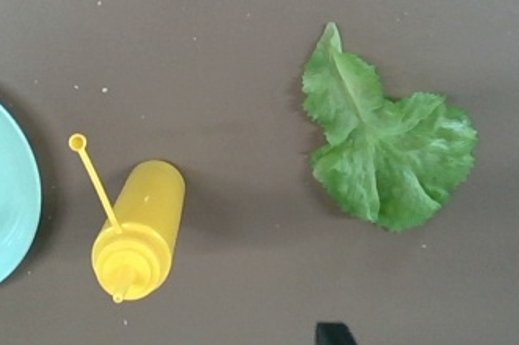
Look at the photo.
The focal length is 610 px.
Suppose the yellow squeeze bottle located at x=135, y=245 gets carried past the green lettuce leaf located at x=392, y=160 to its far side. Would it go right or left across the image? Answer: Right
Fill the blank with right or left so the sentence is correct for the camera view: 'The gripper is not to the ___ of the green lettuce leaf located at x=392, y=160.' Answer: Right
Would it be wrong to say the yellow squeeze bottle located at x=135, y=245 is in the left half of the picture? Answer: No
